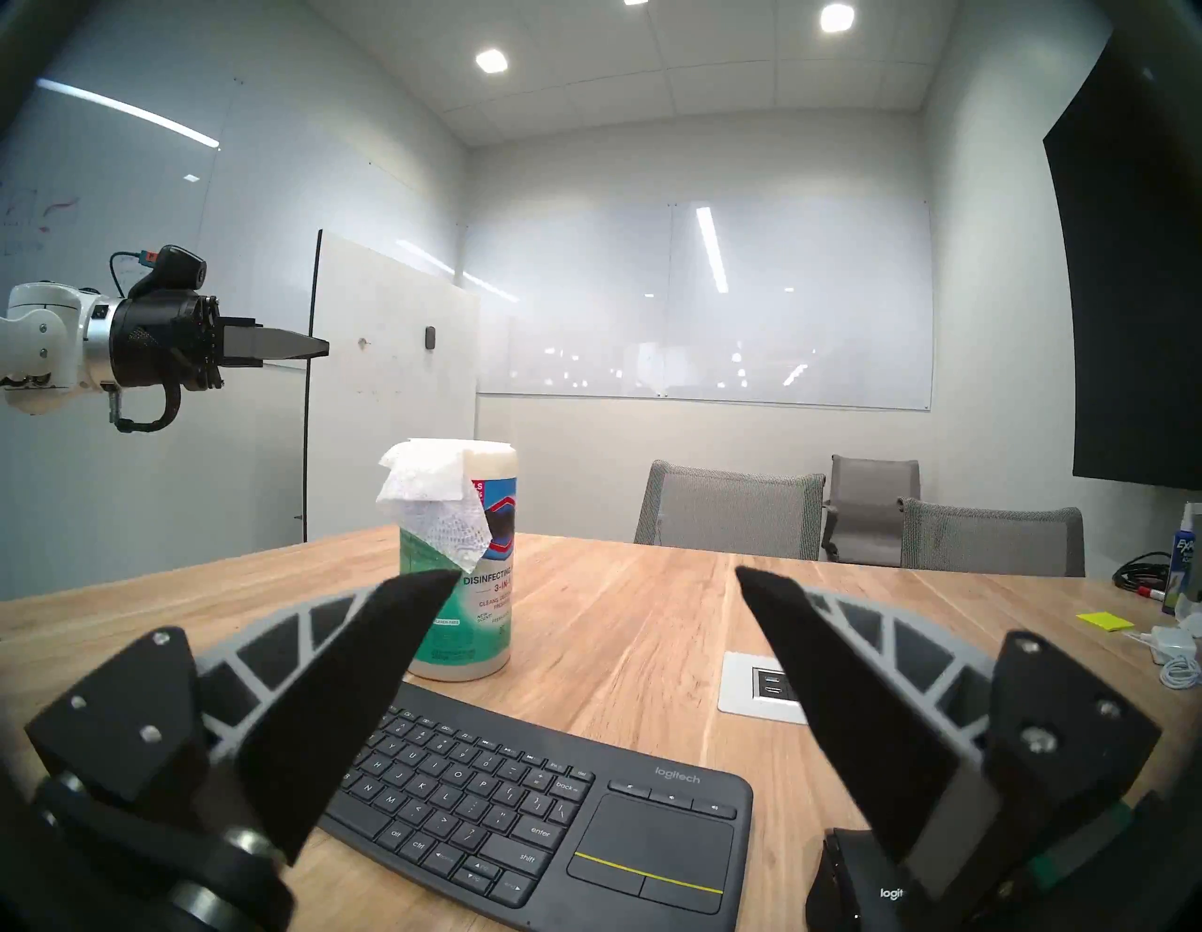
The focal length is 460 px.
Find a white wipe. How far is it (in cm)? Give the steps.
Position in the image: (427, 493)
Edges: (411, 440), (445, 556)
Apparent size = sqrt((445 - 411)^2 + (556 - 440)^2) = 121 px
True size: about 10.5 cm
Distance from the camera = focal length * true size / apparent size = 460 * 10.5 / 121 = 39.9 cm
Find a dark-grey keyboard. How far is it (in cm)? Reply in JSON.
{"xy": [477, 803], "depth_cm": 23.3}
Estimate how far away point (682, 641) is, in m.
0.506
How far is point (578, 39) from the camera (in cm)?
208.7
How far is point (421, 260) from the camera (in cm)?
281.1
